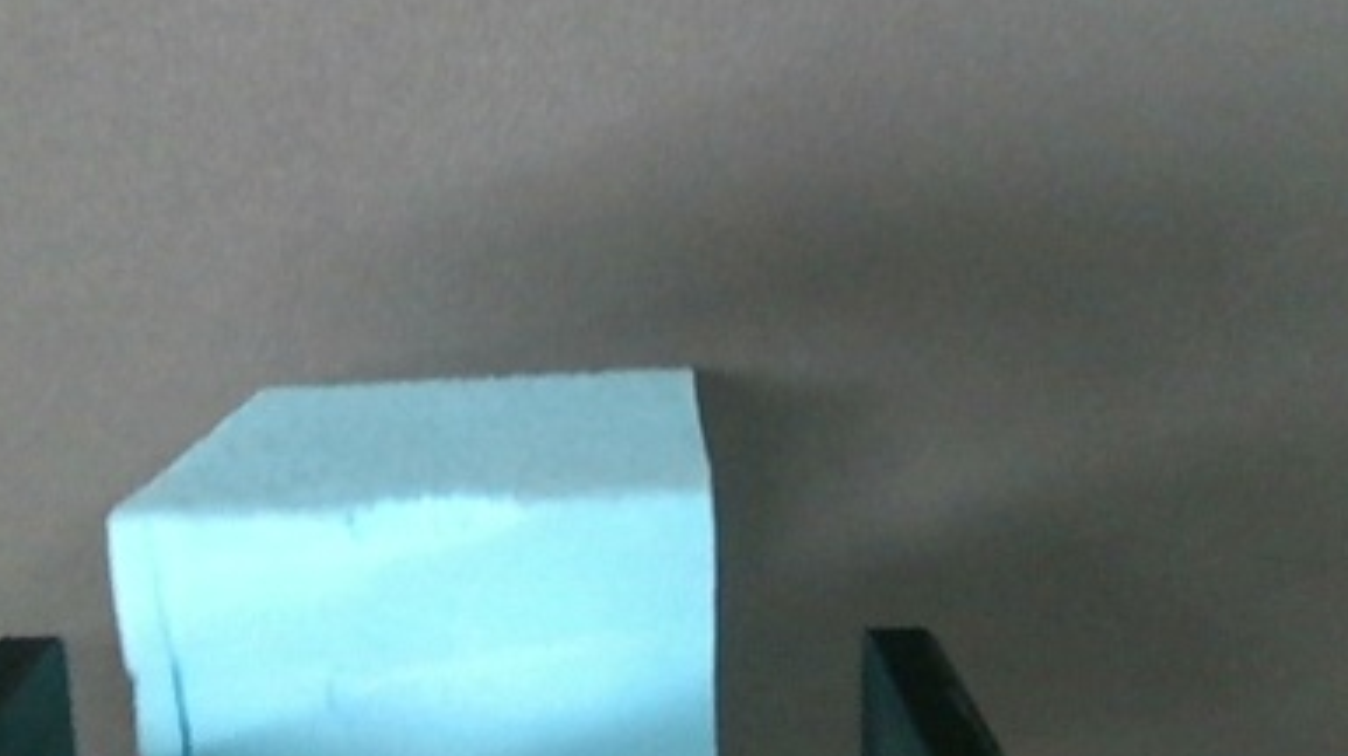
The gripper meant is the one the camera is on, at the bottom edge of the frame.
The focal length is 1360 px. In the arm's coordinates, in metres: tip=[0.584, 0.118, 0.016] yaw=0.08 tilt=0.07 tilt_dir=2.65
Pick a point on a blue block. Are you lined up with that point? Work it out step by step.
Blue block: at (435, 705)
Going straight down, the gripper lands at: (471, 720)
Gap right in the picture ≈ 0.002 m
Gap up in the picture ≈ 0.018 m
Picture right, in the arm's axes = (cos(yaw), sin(yaw)) = (cos(0.08), sin(0.08)) = (0.997, 0.080)
Picture up, in the arm's axes = (-sin(yaw), cos(yaw)) = (-0.080, 0.997)
Move = gap right × picture right + gap up × picture up = 0.002 × (0.997, 0.080) + 0.018 × (-0.080, 0.997) = (0.001, 0.018) m
New position = tip + move = (0.584, 0.118) + (0.001, 0.018) = (0.585, 0.136) m
Distance to move = √(0.001² + 0.018²) = 0.018 m
Lined up (within 0.02 m)? 0.018 < 0.02, so yes
